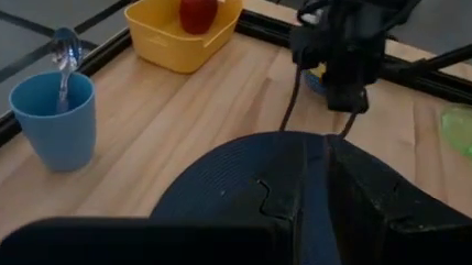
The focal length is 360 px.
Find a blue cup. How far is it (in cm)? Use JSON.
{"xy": [59, 133], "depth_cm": 37.3}
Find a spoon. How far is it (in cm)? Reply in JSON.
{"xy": [67, 53], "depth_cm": 38.9}
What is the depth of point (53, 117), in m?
0.354
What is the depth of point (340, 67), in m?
0.407
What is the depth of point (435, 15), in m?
3.452
